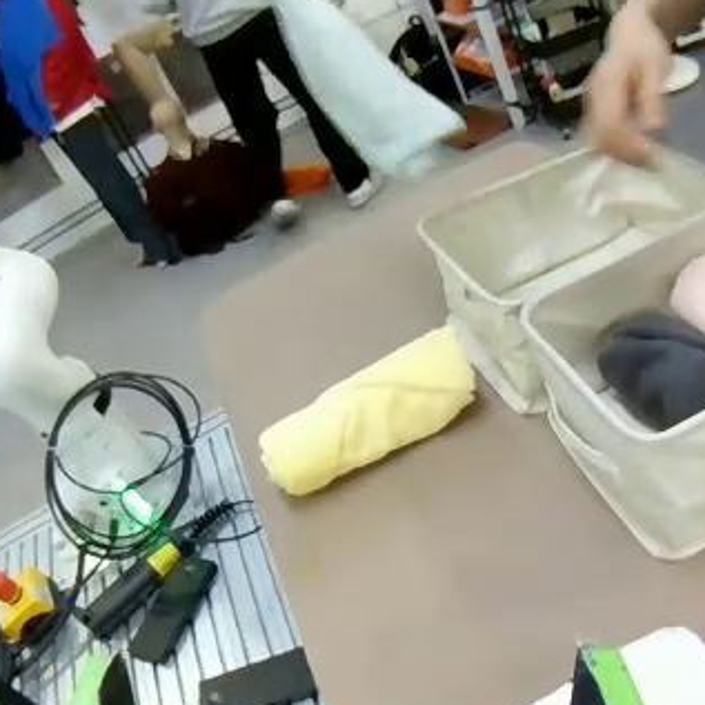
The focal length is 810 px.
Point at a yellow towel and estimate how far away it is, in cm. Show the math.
Position in the image: (416, 390)
Opposite edges: (267, 466), (470, 364)
Size in the image = √((470 - 267)² + (466 - 364)²) = 227 px
Actual size ≈ 22.0 cm
Distance = focal length · actual size / size in the image = 810 · 22.0 / 227 = 78.5 cm
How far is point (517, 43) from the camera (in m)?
2.848
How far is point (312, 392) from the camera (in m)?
0.950
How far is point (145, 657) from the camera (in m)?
0.927
